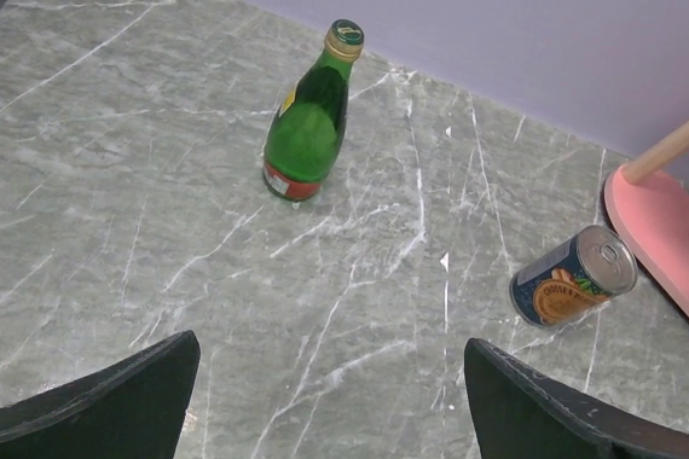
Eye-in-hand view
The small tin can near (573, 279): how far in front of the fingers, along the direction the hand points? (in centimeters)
22.4 centimeters.
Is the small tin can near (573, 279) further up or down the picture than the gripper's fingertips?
Up.
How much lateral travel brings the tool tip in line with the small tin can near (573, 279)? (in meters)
Right by 0.225 meters.
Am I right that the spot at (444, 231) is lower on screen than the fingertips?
No.
